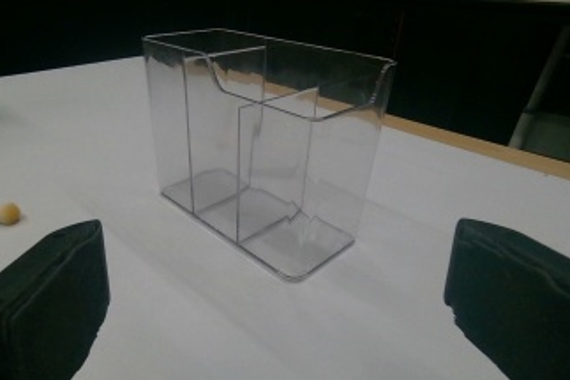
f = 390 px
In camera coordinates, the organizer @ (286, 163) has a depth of 166mm.
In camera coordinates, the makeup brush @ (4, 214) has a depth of 229mm.
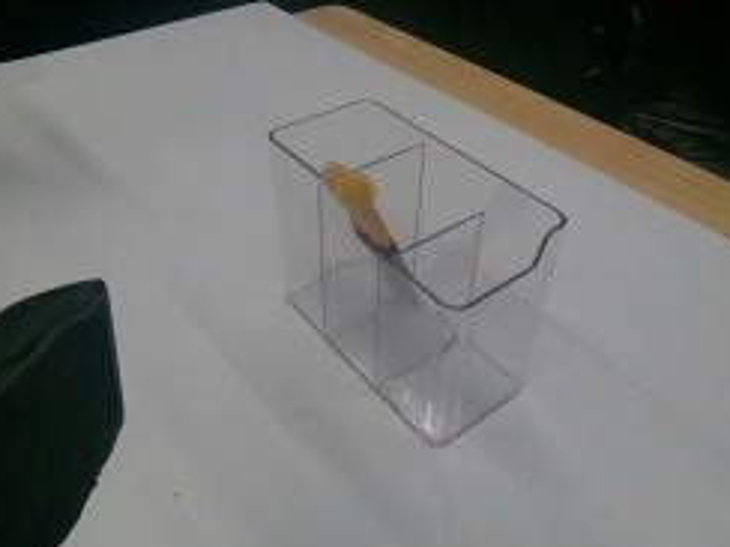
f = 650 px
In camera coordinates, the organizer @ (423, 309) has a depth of 246mm.
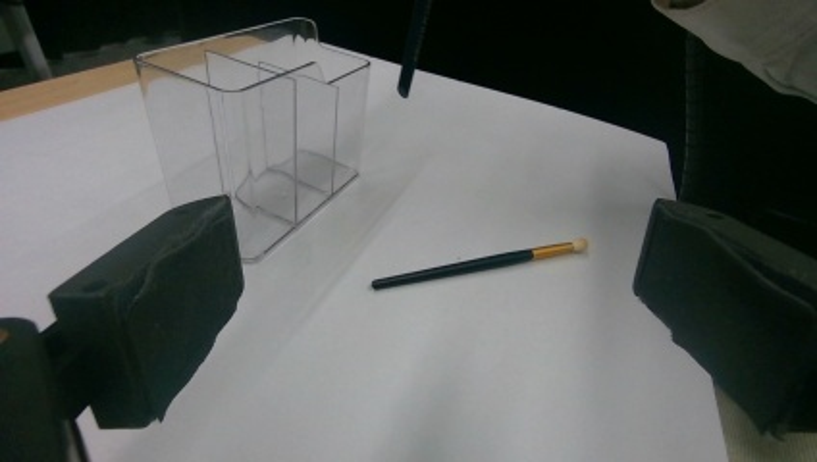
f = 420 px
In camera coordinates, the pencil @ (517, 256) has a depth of 270mm.
